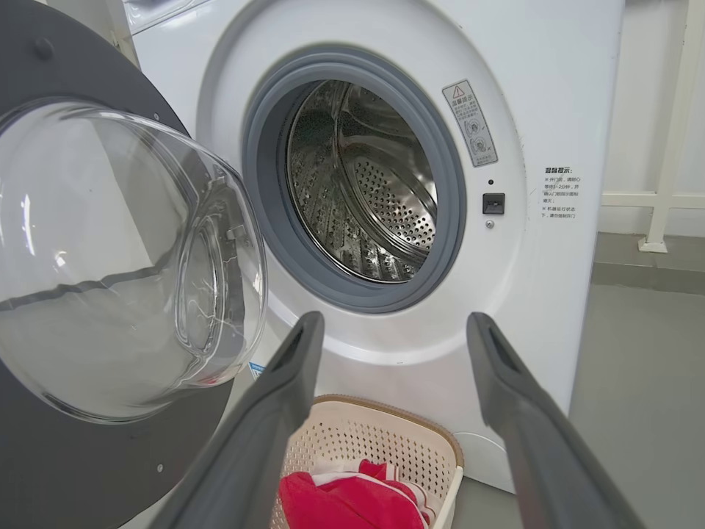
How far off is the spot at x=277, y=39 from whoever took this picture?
45.8 cm, roughly.

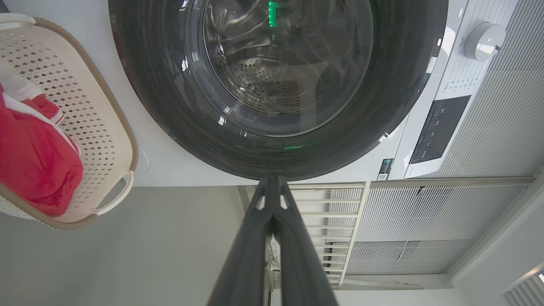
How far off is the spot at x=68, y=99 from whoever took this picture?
39.2 cm, roughly.

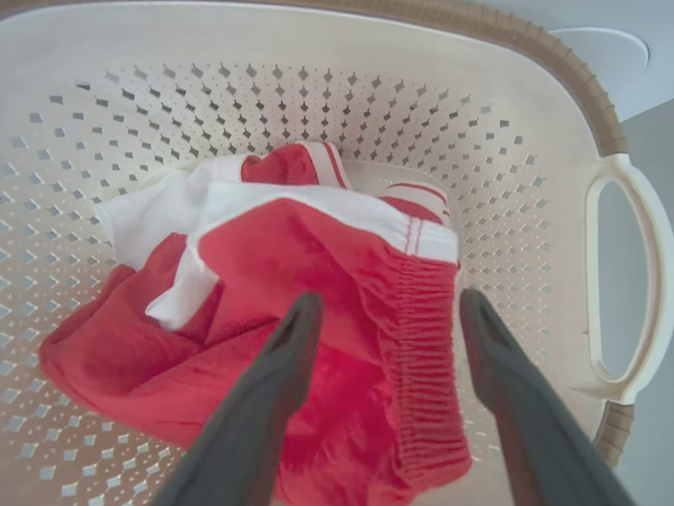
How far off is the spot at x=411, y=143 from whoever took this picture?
24.0 cm, roughly.

